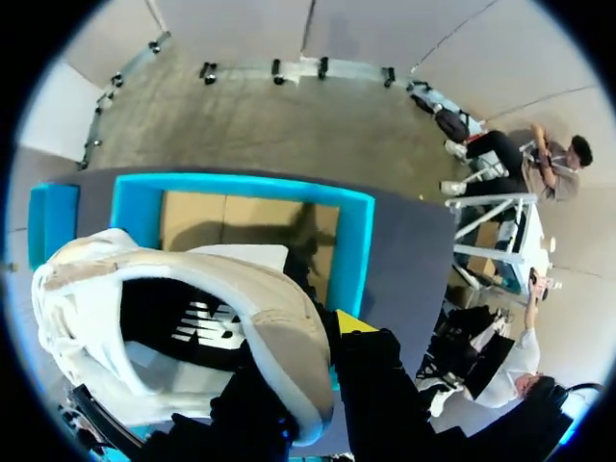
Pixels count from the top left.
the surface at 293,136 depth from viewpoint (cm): 109.5
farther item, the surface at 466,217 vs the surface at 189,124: surface at 466,217
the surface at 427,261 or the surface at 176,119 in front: surface at 427,261
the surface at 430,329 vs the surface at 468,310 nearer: surface at 430,329
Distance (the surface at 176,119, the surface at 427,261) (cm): 157.6
